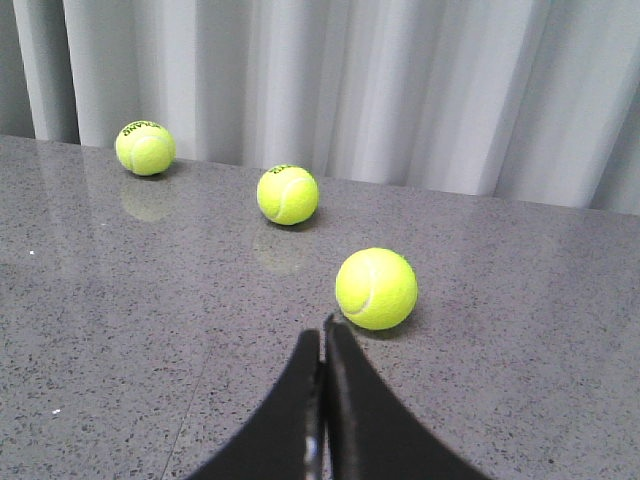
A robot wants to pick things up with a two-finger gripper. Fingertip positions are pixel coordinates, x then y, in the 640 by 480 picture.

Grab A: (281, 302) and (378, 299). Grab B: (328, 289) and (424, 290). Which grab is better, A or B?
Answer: B

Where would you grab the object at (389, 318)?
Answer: [[324, 275], [429, 309]]

